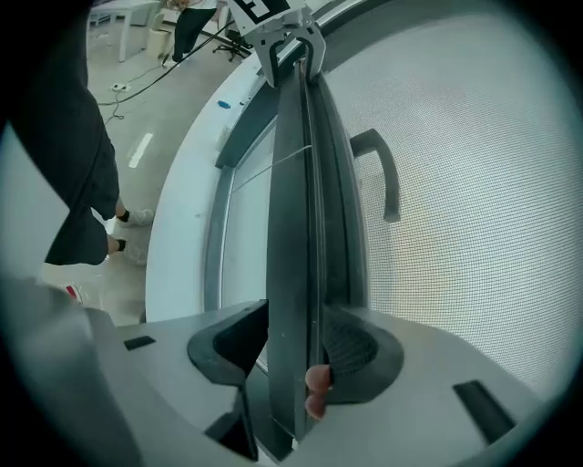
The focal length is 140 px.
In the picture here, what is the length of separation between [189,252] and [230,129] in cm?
68.6

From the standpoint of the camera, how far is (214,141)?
28.69 inches

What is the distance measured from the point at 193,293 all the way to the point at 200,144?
868 mm

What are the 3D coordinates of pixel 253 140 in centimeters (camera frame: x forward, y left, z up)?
(57.3, 19.7, 45.6)

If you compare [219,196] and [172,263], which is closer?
[172,263]

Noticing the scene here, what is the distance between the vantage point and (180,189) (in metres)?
0.59

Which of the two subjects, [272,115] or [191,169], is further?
[191,169]

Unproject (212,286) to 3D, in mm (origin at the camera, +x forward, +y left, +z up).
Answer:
(605, 409, -260)

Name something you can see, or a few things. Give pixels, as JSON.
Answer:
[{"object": "bar", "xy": [296, 202]}]

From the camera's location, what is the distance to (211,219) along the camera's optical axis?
656mm

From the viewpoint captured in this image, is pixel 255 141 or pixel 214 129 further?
pixel 214 129

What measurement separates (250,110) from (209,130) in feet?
1.77

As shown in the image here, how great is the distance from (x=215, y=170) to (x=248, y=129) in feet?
1.14

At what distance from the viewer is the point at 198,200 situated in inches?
25.38

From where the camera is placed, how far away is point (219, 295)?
0.61 m

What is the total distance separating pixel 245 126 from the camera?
0.49m

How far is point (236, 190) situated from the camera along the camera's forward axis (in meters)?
0.68

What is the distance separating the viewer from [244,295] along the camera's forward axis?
0.49 m
